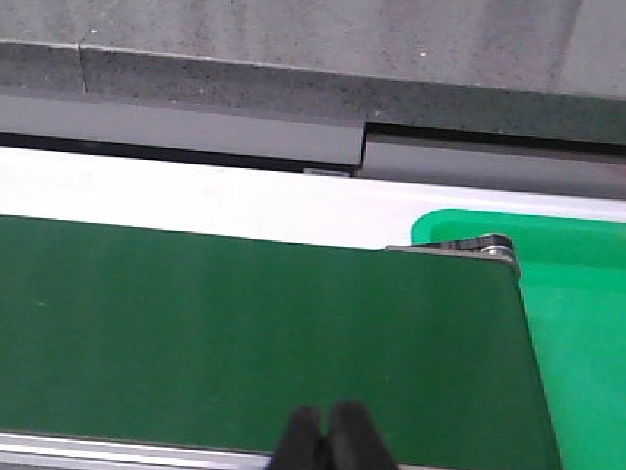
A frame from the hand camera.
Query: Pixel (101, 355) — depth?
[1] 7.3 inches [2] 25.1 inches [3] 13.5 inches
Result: 3
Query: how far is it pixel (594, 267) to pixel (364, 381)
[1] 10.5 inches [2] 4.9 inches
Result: 1
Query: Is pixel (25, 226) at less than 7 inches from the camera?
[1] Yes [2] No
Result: 2
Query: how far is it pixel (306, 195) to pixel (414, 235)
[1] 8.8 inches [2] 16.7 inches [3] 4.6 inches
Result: 3
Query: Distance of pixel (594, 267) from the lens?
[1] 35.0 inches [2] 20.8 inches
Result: 2
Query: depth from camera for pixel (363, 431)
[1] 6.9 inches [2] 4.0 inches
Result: 2
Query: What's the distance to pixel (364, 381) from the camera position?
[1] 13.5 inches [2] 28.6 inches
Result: 1
